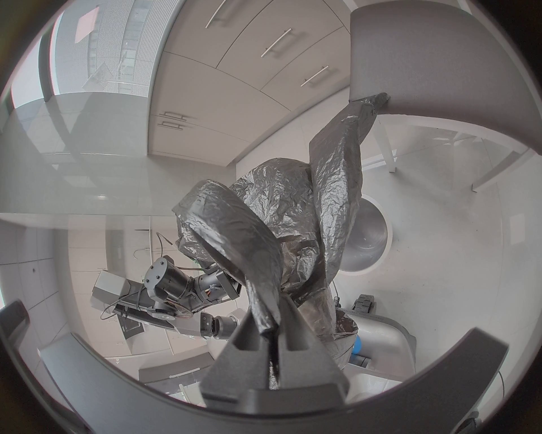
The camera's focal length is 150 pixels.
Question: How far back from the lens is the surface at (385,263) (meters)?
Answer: 0.48

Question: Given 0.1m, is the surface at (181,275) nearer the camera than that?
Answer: No.

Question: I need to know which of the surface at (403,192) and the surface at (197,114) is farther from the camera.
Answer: surface at (197,114)

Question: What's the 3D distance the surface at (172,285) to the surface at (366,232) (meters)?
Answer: 0.65

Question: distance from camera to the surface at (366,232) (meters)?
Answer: 0.54

